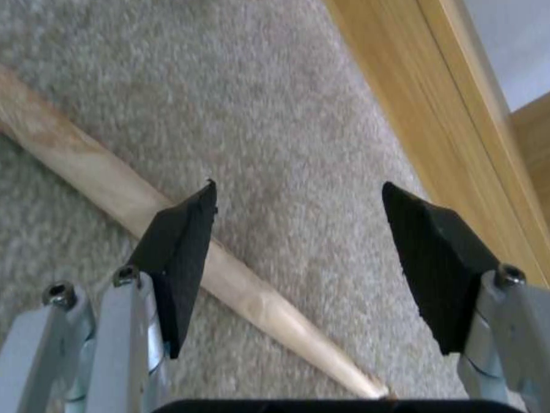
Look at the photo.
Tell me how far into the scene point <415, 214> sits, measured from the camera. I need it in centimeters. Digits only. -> 10.3
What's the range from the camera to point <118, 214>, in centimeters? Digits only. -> 11.6
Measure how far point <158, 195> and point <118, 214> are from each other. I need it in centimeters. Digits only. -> 1.6
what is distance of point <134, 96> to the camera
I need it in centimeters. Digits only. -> 13.7
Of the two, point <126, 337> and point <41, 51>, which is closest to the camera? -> point <126, 337>
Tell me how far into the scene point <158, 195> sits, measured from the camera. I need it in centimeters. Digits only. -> 12.5
